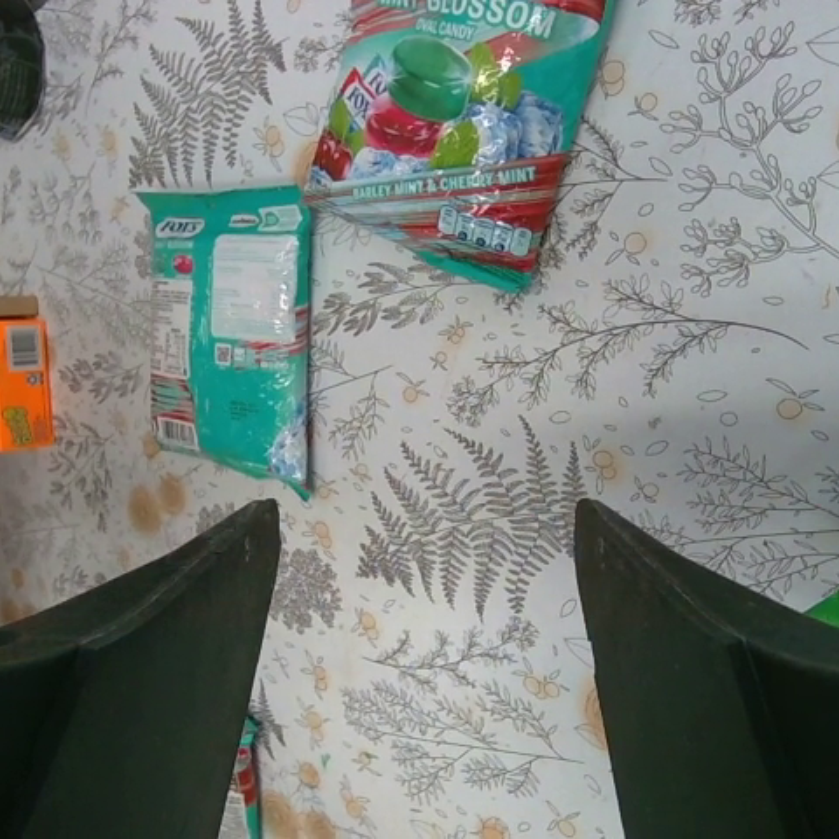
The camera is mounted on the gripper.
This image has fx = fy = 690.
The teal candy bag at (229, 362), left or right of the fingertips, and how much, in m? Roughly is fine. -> From here, 0.11 metres to the left.
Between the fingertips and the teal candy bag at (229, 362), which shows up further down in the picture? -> The fingertips are further down in the picture.
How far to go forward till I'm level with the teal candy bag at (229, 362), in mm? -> 200 millimetres along the approach axis.
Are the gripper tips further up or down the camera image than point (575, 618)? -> In the camera image, the gripper tips appear further up.
